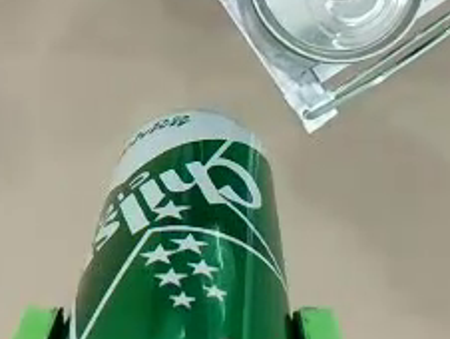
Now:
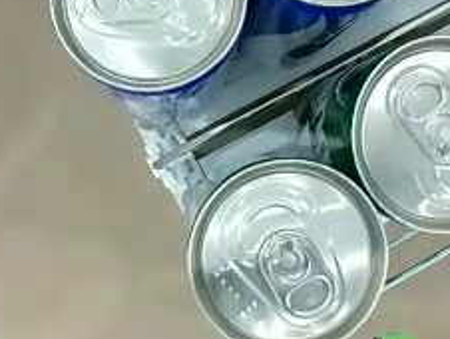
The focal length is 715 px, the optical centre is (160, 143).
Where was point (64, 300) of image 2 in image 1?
[132, 120]
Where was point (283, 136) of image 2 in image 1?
out of view
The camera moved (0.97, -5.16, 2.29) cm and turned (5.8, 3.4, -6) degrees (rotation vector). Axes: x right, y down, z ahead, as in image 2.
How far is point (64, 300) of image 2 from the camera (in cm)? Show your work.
Match in image 1: (132, 120)
Lens distortion: small
With the camera's turn undone = (132, 120) rotated by (-5.8, -3.4, 6) degrees = (88, 187)
Parallax in y = 187 - 300 = -113 px
Pixels from centre = 187 - 143 = 44 px
Depth = (focal length · move down - pixels from centre · move ahead) / parallax = (715 · (-5.16) - 44 · 2.29) / (-113) = (-3689.4 - 100.76) / (-113) = -3790.16 / (-113) = 33.5 cm
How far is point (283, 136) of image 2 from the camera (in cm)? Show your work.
Match in image 1: out of view, so can't triangulate
Depth ≈ 31.7 cm
